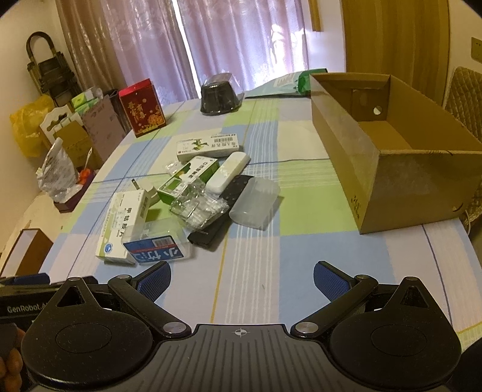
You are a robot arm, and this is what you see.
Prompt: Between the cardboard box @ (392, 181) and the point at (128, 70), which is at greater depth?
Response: the point at (128, 70)

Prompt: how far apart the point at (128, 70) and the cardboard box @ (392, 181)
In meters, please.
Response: 1.854 m

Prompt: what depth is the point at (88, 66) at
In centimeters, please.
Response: 131.5 cm

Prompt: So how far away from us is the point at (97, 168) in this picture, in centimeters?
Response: 114.3 cm

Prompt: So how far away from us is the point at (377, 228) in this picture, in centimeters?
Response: 26.1 cm

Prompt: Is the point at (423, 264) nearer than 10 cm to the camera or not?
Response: no

